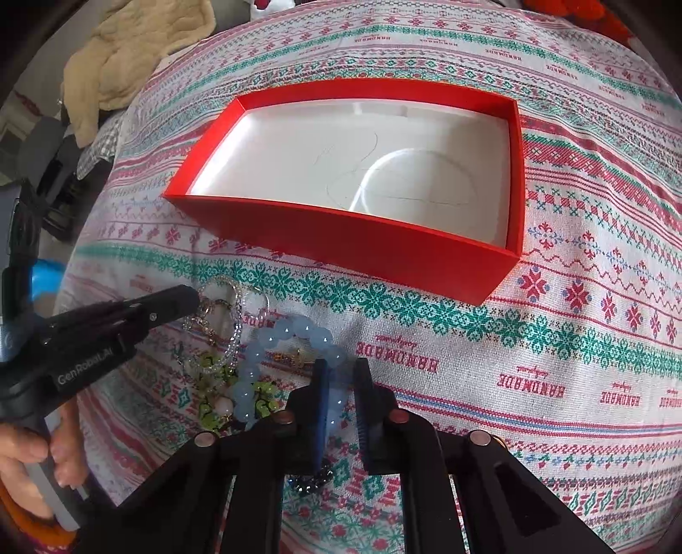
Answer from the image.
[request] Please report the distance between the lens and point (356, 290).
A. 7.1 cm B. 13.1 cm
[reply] B
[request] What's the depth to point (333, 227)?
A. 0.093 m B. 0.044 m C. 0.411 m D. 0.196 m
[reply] A
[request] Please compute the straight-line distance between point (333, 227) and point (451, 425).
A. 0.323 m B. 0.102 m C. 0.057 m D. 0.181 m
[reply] B
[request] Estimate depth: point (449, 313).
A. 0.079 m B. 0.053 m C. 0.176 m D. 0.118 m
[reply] D
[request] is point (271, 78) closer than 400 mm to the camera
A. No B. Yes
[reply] B
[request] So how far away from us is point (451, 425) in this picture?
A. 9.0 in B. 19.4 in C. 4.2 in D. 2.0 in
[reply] C
